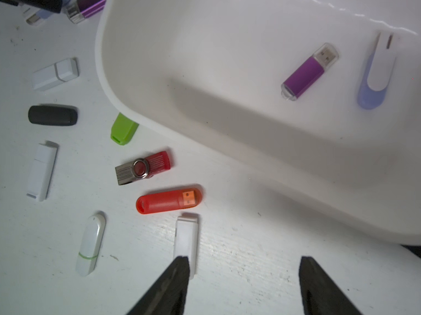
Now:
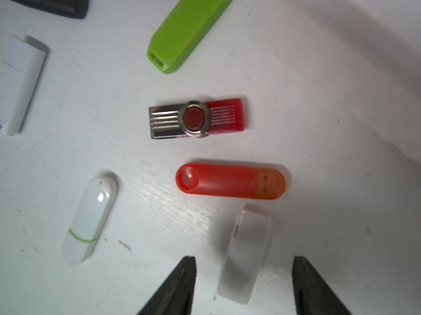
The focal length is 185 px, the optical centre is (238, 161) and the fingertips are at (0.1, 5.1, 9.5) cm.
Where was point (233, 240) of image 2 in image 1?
[176, 238]
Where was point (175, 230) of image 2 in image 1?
[143, 240]
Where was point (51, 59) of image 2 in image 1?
[60, 151]
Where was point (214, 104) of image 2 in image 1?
[151, 157]
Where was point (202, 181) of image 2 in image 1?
[151, 205]
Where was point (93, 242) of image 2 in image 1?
[94, 259]
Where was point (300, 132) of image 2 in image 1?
[204, 161]
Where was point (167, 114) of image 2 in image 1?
[125, 169]
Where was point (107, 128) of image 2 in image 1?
[95, 184]
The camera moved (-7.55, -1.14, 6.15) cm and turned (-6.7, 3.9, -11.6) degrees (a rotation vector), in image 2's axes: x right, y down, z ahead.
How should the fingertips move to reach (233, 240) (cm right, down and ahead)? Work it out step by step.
Match in image 1: (176, 238)
Lens distortion: small
Corrected for the turn = (176, 238) rotated by (6.7, -3.9, 11.6) degrees = (152, 201)
Parallax in x = 152 - 233 = -81 px
Pixels from centre = 152 - 238 = -86 px
Depth = (focal length * move right - pixels from centre * move ahead) / parallax = (185 * (-7.55) - (-86) * 6.15) / (-81) = (-1396.75 - (-528.9)) / (-81) = -867.85 / (-81) = 10.7 cm
Right of the camera: about -0.3 cm
Down from the camera: about 4.3 cm
Offset = (right, down, depth) - fingertips = (-0.3, 4.3, 10.7) - (0.1, 5.1, 9.5) = (-0.4, -0.8, 1.2) cm
Between the fingers? maybe
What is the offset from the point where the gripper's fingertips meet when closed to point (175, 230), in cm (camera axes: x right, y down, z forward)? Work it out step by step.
Match in image 1: (143, 240)
Lens distortion: small
Corrected for the turn = (143, 240) rotated by (6.7, -3.9, 11.6) degrees = (118, 197)
Parallax in x = 118 - 175 = -57 px
Pixels from centre = 118 - 238 = -120 px
Depth = (focal length * move right - pixels from centre * move ahead) / parallax = (185 * (-7.55) - (-120) * 6.15) / (-57) = (-1396.75 - (-738)) / (-57) = -658.75 / (-57) = 11.6 cm
Right of the camera: about -4.0 cm
Down from the camera: about 4.0 cm
Offset = (right, down, depth) - fingertips = (-4.0, 4.0, 11.6) - (0.1, 5.1, 9.5) = (-4.1, -1.1, 2.1) cm
Between the fingers? no
